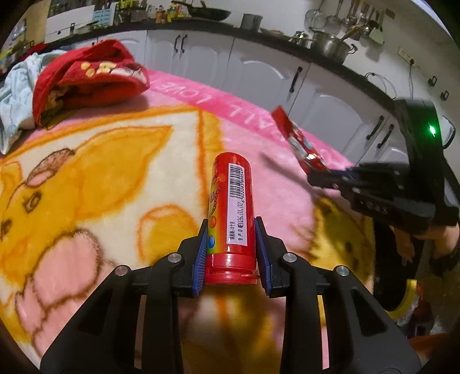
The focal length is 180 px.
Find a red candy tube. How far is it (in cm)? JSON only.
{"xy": [230, 256], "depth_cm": 8.4}
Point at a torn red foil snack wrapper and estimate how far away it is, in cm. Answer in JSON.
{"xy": [307, 156], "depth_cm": 18.2}
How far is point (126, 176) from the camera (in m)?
0.152
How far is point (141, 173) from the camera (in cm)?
16.0
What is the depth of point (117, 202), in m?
0.131
